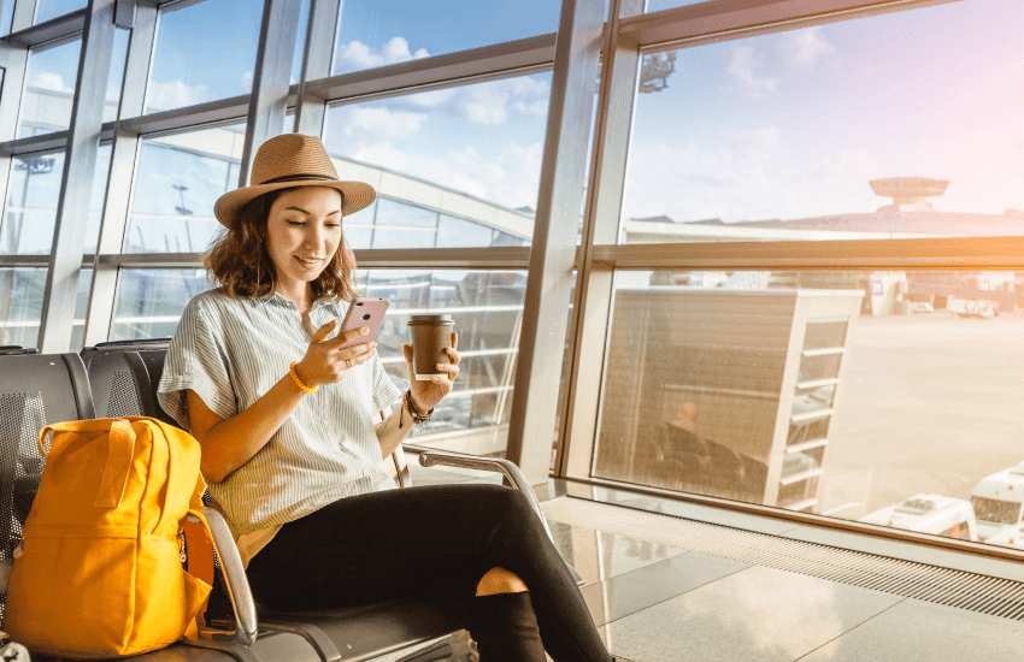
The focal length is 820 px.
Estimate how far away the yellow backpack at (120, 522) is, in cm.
114.8
